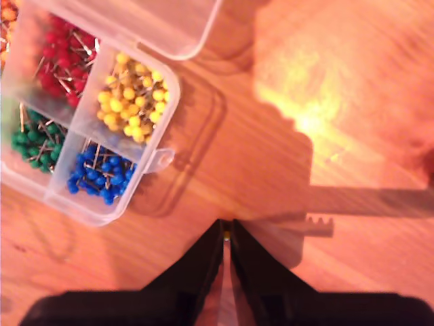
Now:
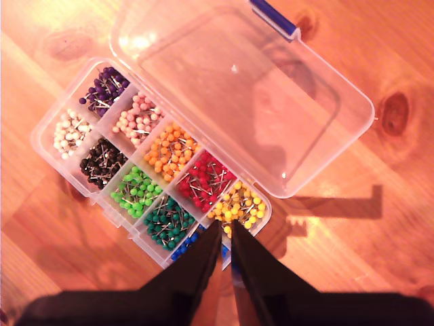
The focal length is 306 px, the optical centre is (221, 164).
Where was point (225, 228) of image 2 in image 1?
[126, 129]
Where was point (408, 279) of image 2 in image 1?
[409, 143]
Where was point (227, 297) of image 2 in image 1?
[165, 217]
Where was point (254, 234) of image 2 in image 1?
[165, 128]
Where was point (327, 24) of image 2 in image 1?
out of view
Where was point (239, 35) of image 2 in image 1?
out of view
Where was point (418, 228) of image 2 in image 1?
[420, 61]
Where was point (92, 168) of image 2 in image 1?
out of view
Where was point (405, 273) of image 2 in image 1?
[404, 135]
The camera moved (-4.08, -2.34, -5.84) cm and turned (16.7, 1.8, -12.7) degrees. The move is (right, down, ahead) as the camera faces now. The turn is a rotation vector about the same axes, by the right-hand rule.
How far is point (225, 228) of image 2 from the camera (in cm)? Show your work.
Match in image 1: (126, 129)
Lens distortion: small
Without the rotation = (126, 129) rotated by (-16.7, -1.8, 12.7) degrees = (116, 197)
Shift in x = 116 - 225 = -109 px
Pixels from centre = 116 - 221 = -105 px
Depth = (focal length · move right - pixels from centre · move ahead) / shift = (306 · (-4.08) - (-105) · (-5.84)) / (-109) = (-1248.48 - 613.2) / (-109) = -1861.68 / (-109) = 17.1 cm
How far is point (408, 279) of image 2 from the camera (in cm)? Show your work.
Match in image 1: (409, 143)
Lens distortion: small
Without the rotation = (409, 143) rotated by (-16.7, -1.8, 12.7) degrees = (394, 275)
Shift in x = 394 - 408 = -14 px
Pixels from centre = 394 - 221 = 173 px
Depth = (focal length · move right - pixels from centre · move ahead) / shift = (306 · (-4.08) - 173 · (-5.84)) / (-14) = (-1248.48 - (-1010.32)) / (-14) = -238.16 / (-14) = 17.0 cm
